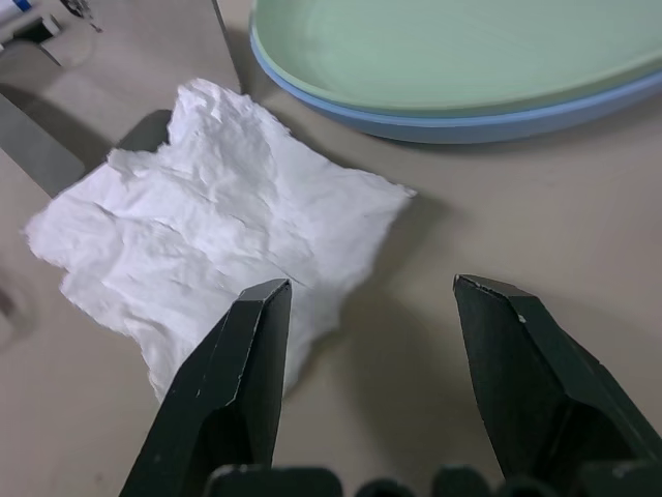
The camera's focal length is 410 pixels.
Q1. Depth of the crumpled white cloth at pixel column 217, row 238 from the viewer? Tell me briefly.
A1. I'd estimate 5.4 inches.

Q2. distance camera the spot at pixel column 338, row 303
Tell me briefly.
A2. 4.9 inches, roughly.

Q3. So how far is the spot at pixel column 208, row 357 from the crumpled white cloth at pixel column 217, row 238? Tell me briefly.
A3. approx 2.9 inches

